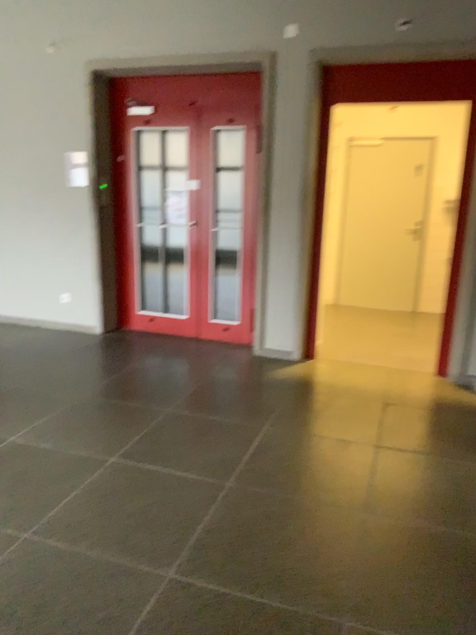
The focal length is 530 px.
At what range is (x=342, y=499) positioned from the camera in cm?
259

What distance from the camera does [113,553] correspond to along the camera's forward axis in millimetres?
2177

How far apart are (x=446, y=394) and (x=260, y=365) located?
4.83ft

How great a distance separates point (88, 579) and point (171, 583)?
315 mm

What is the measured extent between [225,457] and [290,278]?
192cm

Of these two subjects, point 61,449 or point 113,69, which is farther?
point 113,69

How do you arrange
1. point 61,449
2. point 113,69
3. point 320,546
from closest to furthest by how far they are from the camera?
point 320,546 → point 61,449 → point 113,69

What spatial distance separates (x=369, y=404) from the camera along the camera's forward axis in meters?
3.73

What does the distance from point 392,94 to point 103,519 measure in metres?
3.51

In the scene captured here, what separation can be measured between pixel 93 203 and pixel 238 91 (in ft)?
5.44

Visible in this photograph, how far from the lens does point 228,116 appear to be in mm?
4573

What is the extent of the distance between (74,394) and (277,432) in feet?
4.87

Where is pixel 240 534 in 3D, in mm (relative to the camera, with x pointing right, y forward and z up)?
(11, 2313, -938)

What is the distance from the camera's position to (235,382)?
4.08 meters

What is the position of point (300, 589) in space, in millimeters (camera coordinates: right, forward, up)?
(235, 2017, -1024)

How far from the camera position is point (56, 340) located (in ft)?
16.4

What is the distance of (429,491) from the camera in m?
2.69

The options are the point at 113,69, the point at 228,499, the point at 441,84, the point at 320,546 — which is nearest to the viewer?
the point at 320,546

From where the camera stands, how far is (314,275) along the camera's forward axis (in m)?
4.52

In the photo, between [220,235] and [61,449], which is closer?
[61,449]

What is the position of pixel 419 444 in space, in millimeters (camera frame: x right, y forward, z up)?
(1084, 3185, -760)

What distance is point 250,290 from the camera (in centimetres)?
484

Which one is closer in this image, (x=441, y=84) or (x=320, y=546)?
(x=320, y=546)
